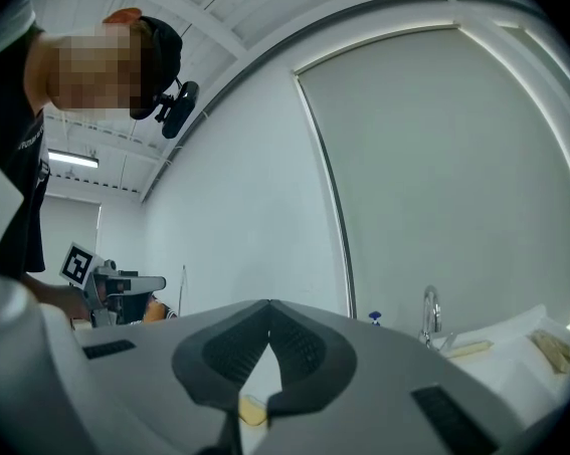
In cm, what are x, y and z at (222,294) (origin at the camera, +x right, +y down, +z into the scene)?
(-37.4, 41.2, 83.1)

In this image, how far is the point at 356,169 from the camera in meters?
0.65

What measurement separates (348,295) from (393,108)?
2.991 feet

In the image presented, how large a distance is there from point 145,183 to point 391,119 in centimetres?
374.2

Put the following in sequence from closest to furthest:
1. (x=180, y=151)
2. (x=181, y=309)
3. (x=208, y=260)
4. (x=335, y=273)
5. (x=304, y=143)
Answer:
(x=335, y=273) < (x=304, y=143) < (x=208, y=260) < (x=181, y=309) < (x=180, y=151)

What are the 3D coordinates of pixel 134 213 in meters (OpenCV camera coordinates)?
(-3.318, -0.317, 2.445)

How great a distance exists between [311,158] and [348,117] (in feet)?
1.20

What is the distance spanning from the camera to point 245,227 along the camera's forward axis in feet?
2.54

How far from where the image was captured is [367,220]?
24.00 inches

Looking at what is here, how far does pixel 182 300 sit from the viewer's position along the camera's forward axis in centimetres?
114.3

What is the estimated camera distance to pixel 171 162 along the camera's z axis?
171.3cm

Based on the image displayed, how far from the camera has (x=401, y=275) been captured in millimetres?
516

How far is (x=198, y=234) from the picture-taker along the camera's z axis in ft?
3.42

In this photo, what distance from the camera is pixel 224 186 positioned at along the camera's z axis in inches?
36.01

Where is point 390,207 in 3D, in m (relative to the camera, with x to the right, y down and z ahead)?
(0.437, -0.082, 0.561)

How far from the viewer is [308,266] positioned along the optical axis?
0.58 meters

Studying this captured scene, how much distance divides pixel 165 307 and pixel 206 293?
89.6cm

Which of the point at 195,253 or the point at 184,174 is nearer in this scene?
the point at 195,253

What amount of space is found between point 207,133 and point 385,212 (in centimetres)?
152.7

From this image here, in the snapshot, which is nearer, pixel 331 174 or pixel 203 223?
pixel 331 174

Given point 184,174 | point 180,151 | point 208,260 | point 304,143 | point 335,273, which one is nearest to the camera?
point 335,273

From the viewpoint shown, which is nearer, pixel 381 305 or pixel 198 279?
pixel 381 305

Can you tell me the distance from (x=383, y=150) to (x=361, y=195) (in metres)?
0.24
